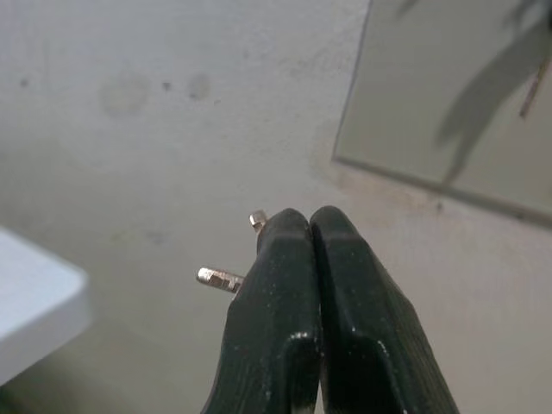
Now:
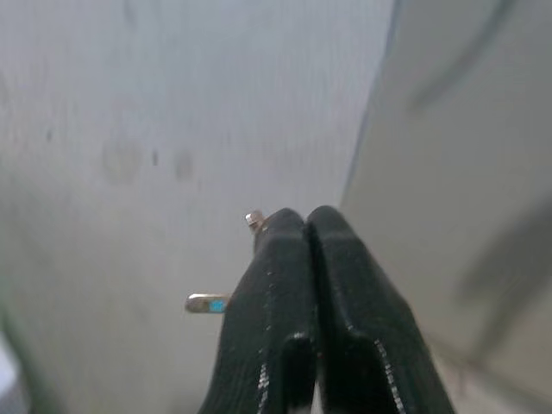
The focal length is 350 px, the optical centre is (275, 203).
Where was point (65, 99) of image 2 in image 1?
[42, 42]
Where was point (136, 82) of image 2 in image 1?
[139, 15]
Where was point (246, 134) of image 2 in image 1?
[261, 48]
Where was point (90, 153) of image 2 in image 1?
[81, 95]
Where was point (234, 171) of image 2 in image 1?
[250, 82]
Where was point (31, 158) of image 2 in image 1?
out of view
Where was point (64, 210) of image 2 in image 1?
[49, 161]
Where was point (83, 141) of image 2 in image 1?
[71, 83]
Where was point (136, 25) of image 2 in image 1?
out of view
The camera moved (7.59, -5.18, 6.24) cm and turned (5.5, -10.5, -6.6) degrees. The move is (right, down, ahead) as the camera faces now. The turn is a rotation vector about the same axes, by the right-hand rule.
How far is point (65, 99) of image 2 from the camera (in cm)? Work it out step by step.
In image 1: (42, 42)
Lens distortion: small
Corrected for the turn = (42, 42) rotated by (-5.5, 10.5, 6.6) degrees = (147, 74)
Shift in x = 147 - 65 = 82 px
Pixels from centre = 147 - 275 = -128 px
Depth = (focal length · move right - pixels from centre · move ahead) / shift = (350 · 7.59 - (-128) · 6.24) / 82 = (2656.5 - (-798.72)) / 82 = 3455.22 / 82 = 42.1 cm
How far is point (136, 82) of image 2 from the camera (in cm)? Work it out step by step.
In image 1: (139, 15)
Lens distortion: small
Corrected for the turn = (139, 15) rotated by (-5.5, 10.5, 6.6) degrees = (231, 54)
Shift in x = 231 - 136 = 95 px
Pixels from centre = 231 - 275 = -44 px
Depth = (focal length · move right - pixels from centre · move ahead) / shift = (350 · 7.59 - (-44) · 6.24) / 95 = (2656.5 - (-274.56)) / 95 = 2931.06 / 95 = 30.9 cm
